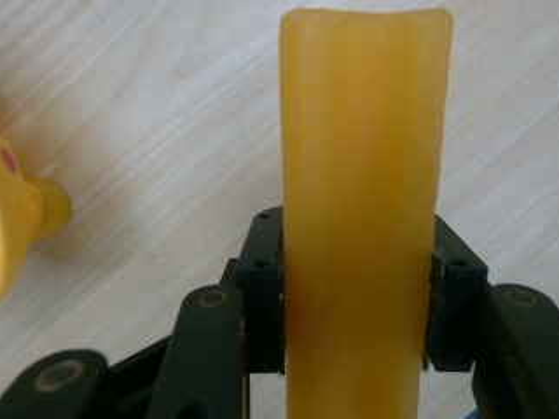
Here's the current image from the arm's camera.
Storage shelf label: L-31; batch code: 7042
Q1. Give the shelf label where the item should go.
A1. The item should go to shelf L-31.

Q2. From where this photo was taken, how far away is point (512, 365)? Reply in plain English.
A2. Relative to the camera, point (512, 365) sits at a depth of 5.4 cm.

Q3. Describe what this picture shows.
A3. A black gripper is seen from above with a long, translucent yellow-orange piece between its jaws, over a light wood-grain surface with part of a yellow object at the left edge.

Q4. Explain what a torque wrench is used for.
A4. A torque wrench is used to tighten a bolt or nut to a specific torque.

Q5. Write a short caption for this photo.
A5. Robot gripper with a translucent amber piece

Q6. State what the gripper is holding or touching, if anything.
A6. It appears to be holding a long, translucent yellow-orange piece between its black jaws.

